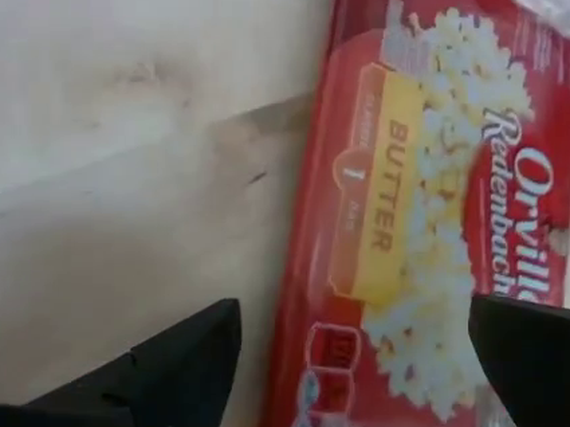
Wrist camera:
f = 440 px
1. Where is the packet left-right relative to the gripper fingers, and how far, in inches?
Right: 0.9 inches.
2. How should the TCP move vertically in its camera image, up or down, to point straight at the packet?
Up.
